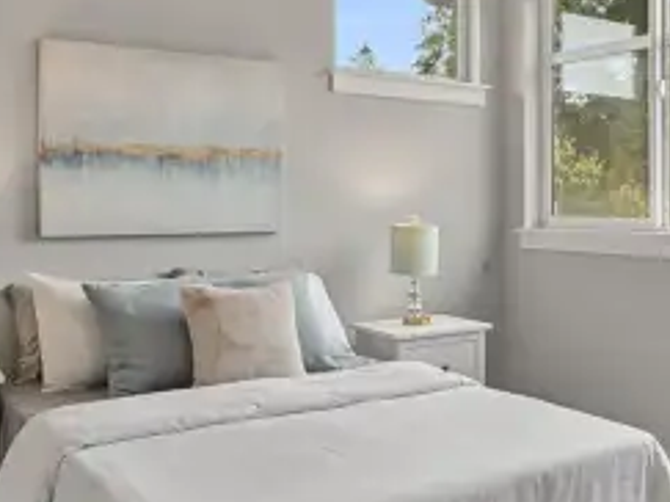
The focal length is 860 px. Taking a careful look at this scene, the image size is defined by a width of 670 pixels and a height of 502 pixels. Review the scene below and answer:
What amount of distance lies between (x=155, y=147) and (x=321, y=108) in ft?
2.78

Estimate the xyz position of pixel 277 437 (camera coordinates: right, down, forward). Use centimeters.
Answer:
(-15, 49, 238)

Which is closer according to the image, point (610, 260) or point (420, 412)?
point (420, 412)

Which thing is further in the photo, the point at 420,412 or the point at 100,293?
the point at 100,293

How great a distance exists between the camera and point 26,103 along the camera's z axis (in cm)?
344

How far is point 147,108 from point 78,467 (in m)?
1.80

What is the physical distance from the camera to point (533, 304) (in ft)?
15.0

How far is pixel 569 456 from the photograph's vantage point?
2.21 m

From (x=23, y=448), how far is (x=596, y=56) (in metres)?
3.19

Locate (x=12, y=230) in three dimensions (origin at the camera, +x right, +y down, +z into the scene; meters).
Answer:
(-1.23, -0.09, 3.45)

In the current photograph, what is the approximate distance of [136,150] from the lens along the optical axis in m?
3.64

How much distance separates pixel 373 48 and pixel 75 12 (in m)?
1.48

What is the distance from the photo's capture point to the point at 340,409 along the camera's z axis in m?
2.65

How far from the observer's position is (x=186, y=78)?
371 centimetres

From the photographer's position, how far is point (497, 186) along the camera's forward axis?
474 cm

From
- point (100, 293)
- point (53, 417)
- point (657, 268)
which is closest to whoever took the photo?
point (53, 417)

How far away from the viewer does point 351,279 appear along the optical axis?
4249 mm

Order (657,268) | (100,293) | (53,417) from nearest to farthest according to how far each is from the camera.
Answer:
(53,417), (100,293), (657,268)

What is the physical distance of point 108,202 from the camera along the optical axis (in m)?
3.59

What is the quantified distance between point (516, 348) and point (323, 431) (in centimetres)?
246

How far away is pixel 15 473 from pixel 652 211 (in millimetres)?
2918

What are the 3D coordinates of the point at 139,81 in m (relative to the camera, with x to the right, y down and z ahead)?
(-0.80, -0.71, 3.61)

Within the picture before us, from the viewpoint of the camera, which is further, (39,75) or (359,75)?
(359,75)
